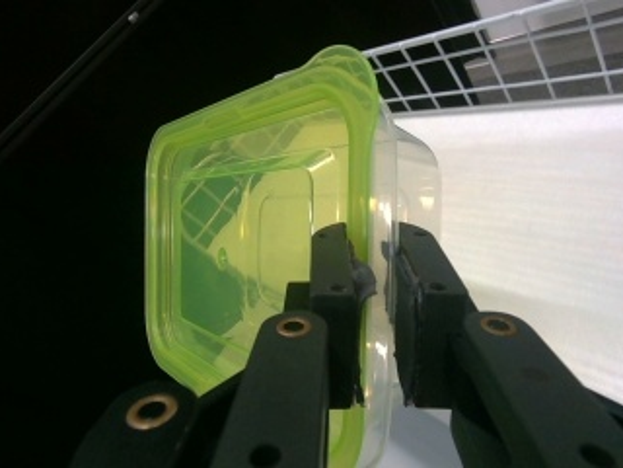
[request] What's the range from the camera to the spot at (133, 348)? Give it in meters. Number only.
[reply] 1.218
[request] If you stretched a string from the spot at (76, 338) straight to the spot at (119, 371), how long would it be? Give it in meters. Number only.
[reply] 0.153
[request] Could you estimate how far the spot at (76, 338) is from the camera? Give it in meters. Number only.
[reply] 1.132
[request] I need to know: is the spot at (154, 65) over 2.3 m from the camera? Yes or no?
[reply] no
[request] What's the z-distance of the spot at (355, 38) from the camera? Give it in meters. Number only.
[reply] 1.416
